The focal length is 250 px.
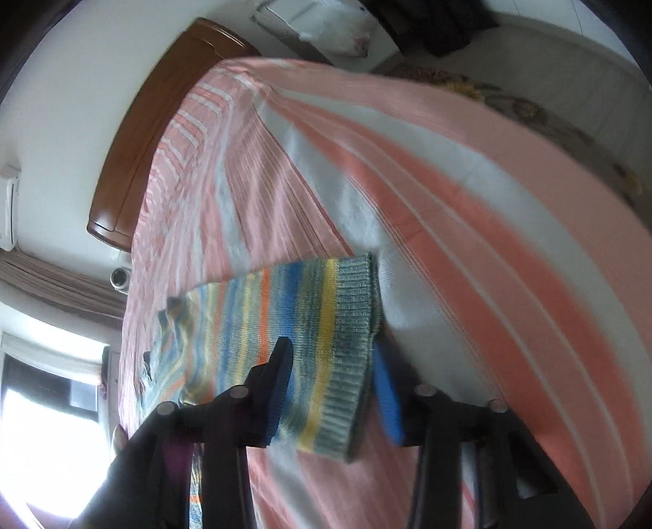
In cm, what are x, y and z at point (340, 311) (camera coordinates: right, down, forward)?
(0.5, 1.7, 12.4)

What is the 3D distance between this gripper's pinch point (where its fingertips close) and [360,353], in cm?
2.4

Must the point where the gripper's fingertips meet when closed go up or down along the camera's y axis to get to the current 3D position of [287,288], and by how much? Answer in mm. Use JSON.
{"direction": "up", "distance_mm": 30}

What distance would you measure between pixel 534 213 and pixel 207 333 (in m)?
0.258

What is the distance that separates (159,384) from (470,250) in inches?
16.48

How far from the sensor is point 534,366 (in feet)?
0.203

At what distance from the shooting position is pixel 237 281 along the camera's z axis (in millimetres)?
195

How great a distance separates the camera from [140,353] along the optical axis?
0.471 metres

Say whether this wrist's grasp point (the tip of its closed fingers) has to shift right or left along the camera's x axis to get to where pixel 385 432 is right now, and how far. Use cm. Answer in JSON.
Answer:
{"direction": "right", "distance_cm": 2.2}

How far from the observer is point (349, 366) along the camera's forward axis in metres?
0.110

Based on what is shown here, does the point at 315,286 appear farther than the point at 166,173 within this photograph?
No

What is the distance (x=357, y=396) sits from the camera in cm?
10.1

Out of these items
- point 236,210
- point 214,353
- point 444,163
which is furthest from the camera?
point 236,210

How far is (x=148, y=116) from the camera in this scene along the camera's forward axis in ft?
3.175

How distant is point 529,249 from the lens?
3.10 inches

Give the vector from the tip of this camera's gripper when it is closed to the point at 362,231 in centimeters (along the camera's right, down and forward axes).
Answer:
(1.5, -6.1, 0.0)

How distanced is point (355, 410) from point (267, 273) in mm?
108

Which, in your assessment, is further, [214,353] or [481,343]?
[214,353]

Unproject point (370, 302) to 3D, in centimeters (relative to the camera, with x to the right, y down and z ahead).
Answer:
(1.8, 1.1, 11.3)

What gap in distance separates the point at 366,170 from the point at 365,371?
0.385 ft

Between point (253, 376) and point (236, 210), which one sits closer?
point (253, 376)

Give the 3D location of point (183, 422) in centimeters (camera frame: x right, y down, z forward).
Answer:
(-4.8, 4.7, 6.1)

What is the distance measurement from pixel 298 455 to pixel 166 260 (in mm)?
491

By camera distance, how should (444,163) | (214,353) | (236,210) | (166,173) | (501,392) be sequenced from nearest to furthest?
1. (501,392)
2. (444,163)
3. (214,353)
4. (236,210)
5. (166,173)

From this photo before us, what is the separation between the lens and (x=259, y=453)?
132 mm

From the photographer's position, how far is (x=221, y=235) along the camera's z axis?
0.804 ft

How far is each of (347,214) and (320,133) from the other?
0.119m
